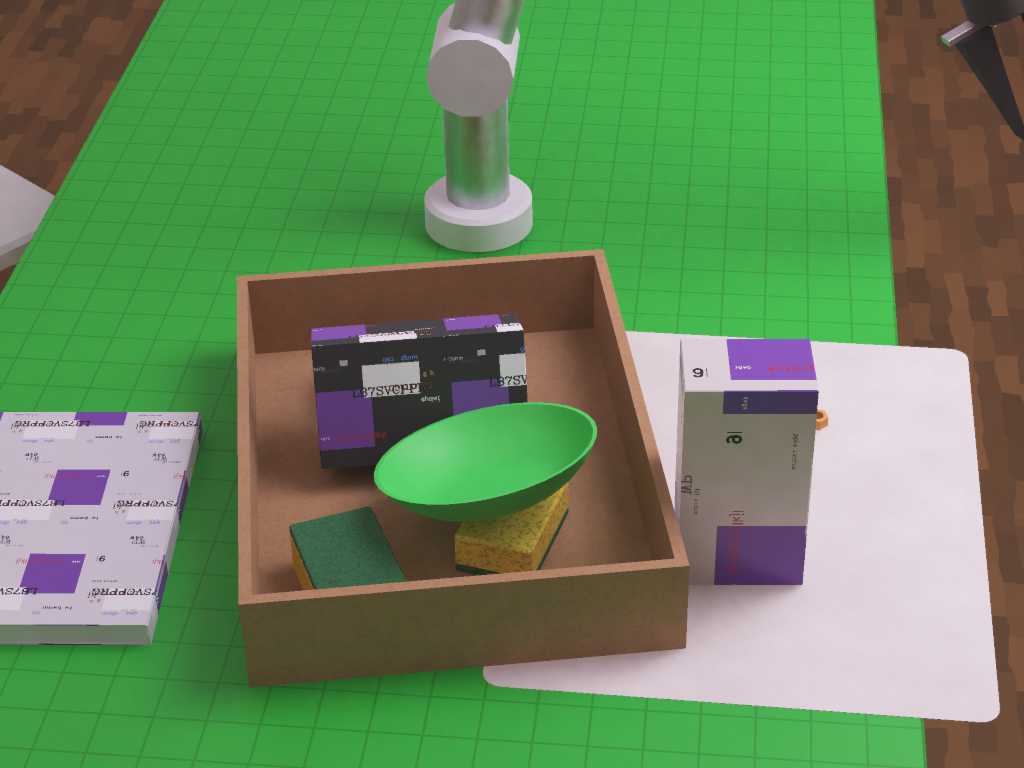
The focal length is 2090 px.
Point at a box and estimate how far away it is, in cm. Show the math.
Position in the image: (745, 458)
Opposite edges: (741, 584), (750, 339)
Size in the image = sqrt((750 - 741)**2 + (584 - 339)**2) = 245 px
Physical size ~ 18.1 cm
Depth = focal length * physical size / size in the image = 2090 * 18.1 / 245 = 154.4 cm
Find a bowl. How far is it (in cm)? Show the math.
Position in the image: (487, 461)
Opposite edges: (381, 490), (596, 436)
Size in the image = sqrt((596 - 381)**2 + (490 - 436)**2) = 222 px
Physical size ~ 15.8 cm
Depth = focal length * physical size / size in the image = 2090 * 15.8 / 222 = 148.7 cm
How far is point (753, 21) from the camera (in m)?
2.224
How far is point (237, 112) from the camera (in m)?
2.081
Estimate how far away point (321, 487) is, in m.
1.589
